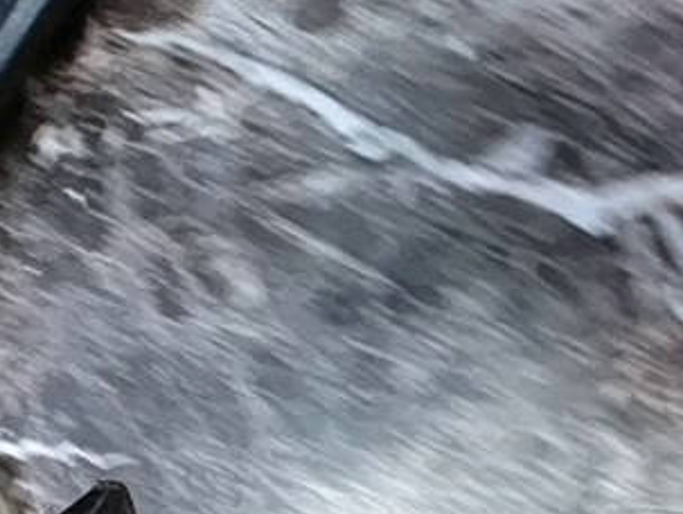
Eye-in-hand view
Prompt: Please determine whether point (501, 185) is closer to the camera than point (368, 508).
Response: yes

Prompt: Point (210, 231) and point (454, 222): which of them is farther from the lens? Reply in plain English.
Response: Farther: point (210, 231)

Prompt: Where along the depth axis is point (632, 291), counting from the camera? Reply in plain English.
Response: It's about 13.1 centimeters away.

